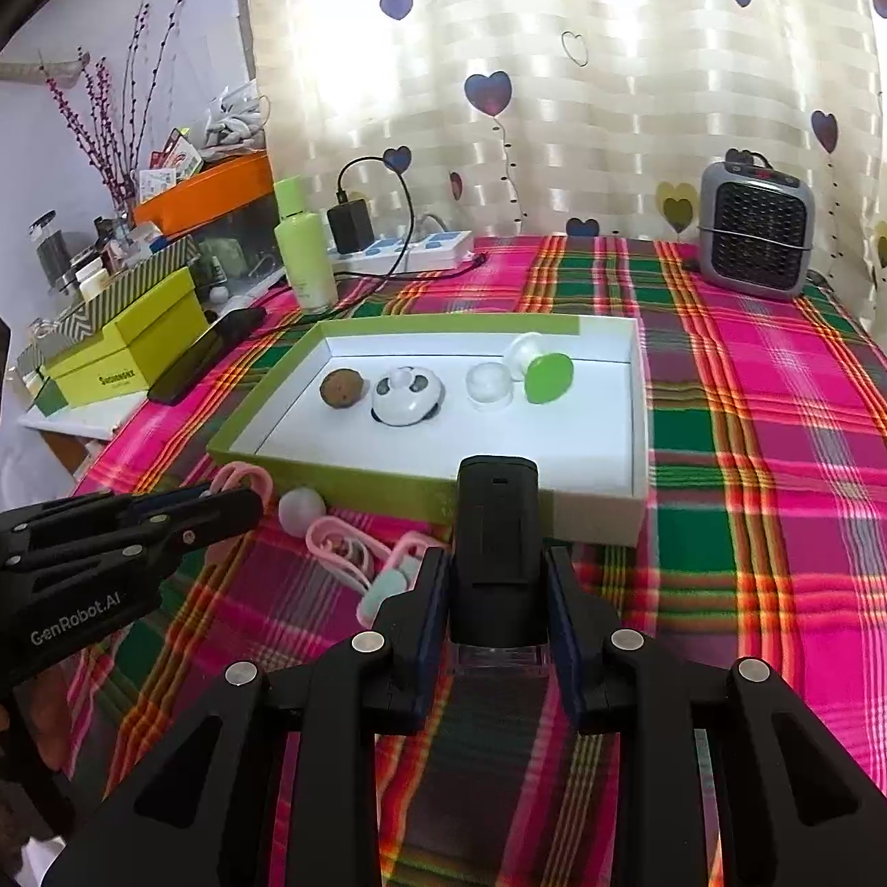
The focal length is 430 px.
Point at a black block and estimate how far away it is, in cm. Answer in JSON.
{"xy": [498, 543], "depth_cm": 11.2}
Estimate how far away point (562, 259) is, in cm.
43.6
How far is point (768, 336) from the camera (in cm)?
29.2
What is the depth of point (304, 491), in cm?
19.8
